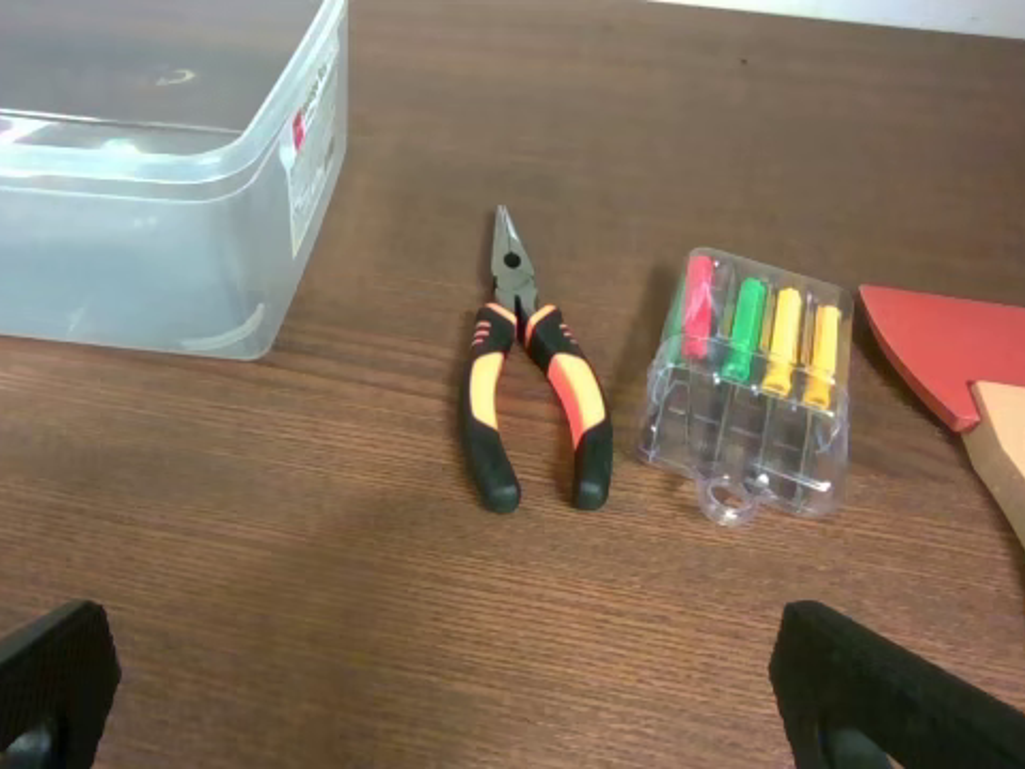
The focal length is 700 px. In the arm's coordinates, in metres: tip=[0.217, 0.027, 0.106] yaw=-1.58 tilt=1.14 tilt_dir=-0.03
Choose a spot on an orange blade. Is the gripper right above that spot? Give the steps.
Orange blade: pixel (1002, 342)
Spot straight below the gripper: below the picture
Gap right in the picture ≈ 0.239 m
Gap up in the picture ≈ 0.165 m
Picture right, in the arm's axes = (cos(yaw), sin(yaw)) = (cos(-1.58), sin(-1.58)) = (-0.009, -1.000)
Picture up, in the arm's axes = (-sin(yaw), cos(yaw)) = (1.000, -0.009)
Move = gap right × picture right + gap up × picture up = 0.239 × (-0.009, -1.000) + 0.165 × (1.000, -0.009) = (0.163, -0.240) m
New position = tip + move = (0.217, 0.027) + (0.163, -0.240) = (0.380, -0.213) m
Distance to move = √(0.163² + (-0.240)²) = 0.290 m
Lined up (within 0.02 m)? 0.290 ≥ 0.02, so no
